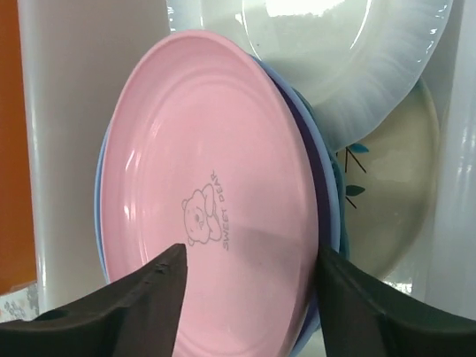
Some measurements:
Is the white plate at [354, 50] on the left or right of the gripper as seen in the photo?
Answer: For the white plate at [354, 50], it's right.
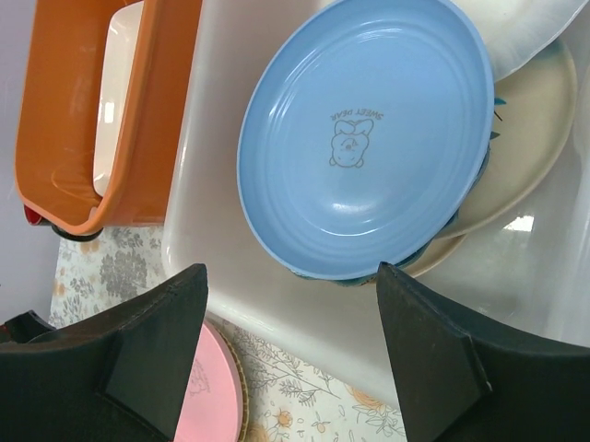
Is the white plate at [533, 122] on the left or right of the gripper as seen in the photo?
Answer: For the white plate at [533, 122], it's right.
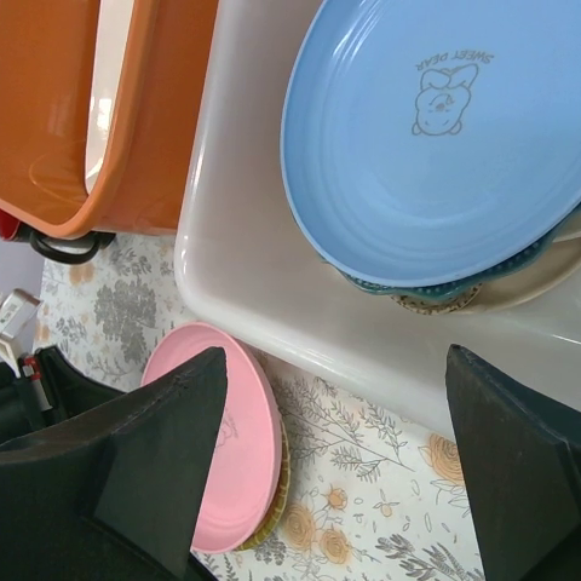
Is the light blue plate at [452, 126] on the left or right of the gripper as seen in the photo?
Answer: For the light blue plate at [452, 126], it's right.
